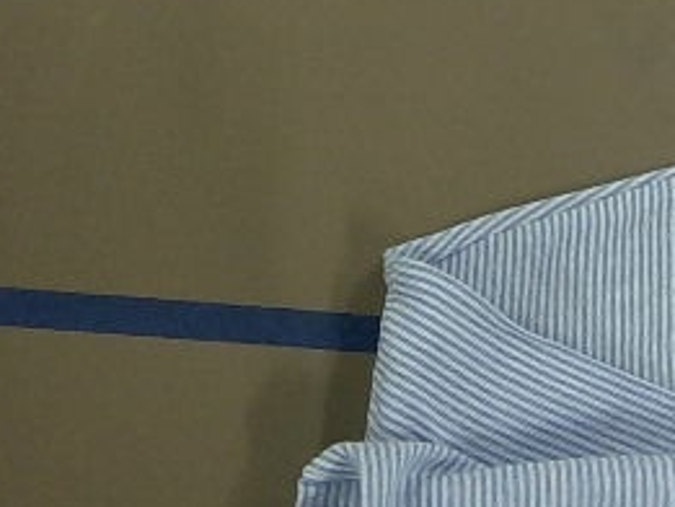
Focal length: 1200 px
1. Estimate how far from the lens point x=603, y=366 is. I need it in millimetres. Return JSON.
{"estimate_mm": 307}
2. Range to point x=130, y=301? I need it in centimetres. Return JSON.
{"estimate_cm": 31.8}
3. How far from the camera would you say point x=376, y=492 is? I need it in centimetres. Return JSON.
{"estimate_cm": 29.3}
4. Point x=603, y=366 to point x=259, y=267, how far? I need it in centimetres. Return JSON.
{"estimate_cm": 9.2}
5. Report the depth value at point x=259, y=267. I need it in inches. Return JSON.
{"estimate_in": 12.6}
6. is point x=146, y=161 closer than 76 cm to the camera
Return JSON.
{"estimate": true}
